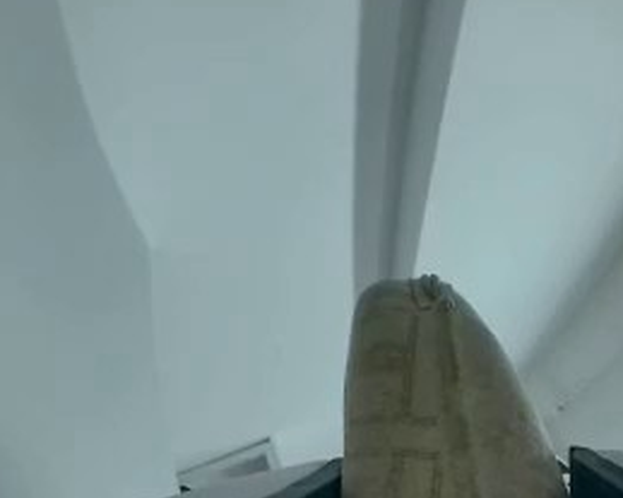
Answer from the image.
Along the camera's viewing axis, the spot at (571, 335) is 2.431 m out.
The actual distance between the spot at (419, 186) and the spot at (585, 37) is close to 0.626 m.
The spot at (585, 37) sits 0.706 m from the camera.
